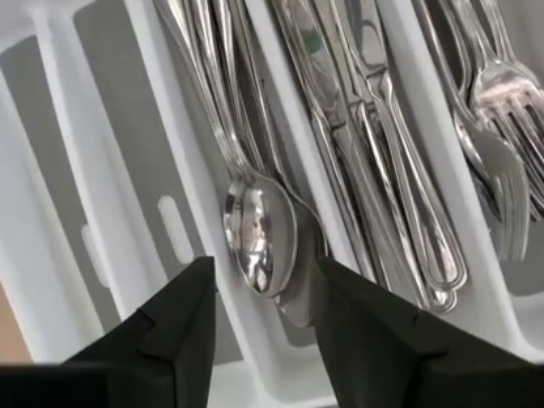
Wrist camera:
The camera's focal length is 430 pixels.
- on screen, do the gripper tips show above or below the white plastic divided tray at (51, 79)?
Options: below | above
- below
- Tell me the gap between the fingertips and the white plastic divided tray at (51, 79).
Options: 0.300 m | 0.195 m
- 0.195 m
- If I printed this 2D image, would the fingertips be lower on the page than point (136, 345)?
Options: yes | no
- no
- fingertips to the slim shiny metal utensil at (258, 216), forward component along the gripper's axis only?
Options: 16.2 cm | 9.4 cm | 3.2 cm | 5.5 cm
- 9.4 cm
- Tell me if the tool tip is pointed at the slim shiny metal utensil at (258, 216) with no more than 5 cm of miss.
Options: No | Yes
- Yes
